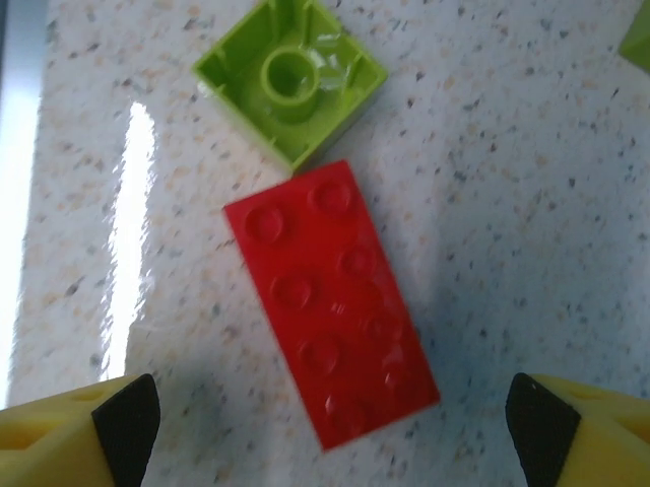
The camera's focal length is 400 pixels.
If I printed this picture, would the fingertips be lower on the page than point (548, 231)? Yes
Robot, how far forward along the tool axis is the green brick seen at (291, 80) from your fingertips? 3.6 cm
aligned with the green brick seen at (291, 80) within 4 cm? No
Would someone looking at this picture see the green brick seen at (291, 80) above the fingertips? Yes
